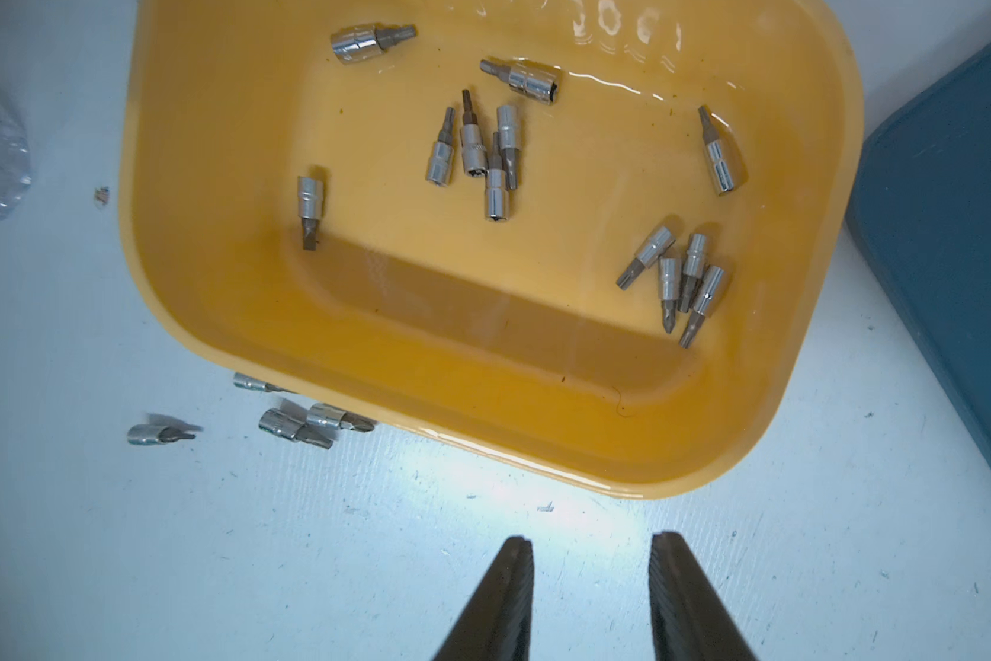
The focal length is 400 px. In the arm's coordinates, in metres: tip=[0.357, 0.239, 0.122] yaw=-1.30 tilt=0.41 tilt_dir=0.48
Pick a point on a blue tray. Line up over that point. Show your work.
Blue tray: at (978, 200)
Going straight down, the gripper lands at: (577, 456)
Gap right in the picture: about 0.177 m
Gap up in the picture: about 0.095 m
Picture right, in the arm's axes = (cos(yaw), sin(yaw)) = (cos(-1.30), sin(-1.30)) = (0.267, -0.964)
Picture up, in the arm's axes = (-sin(yaw), cos(yaw)) = (0.964, 0.267)
Move = gap right * picture right + gap up * picture up = 0.177 * (0.267, -0.964) + 0.095 * (0.964, 0.267) = (0.139, -0.145) m
New position = tip + move = (0.357, 0.239) + (0.139, -0.145) = (0.496, 0.094) m
Distance to move = sqrt(0.139^2 + (-0.145)^2) = 0.201 m
Lined up before moving (within 0.02 m)? 0.201 >= 0.02, so no
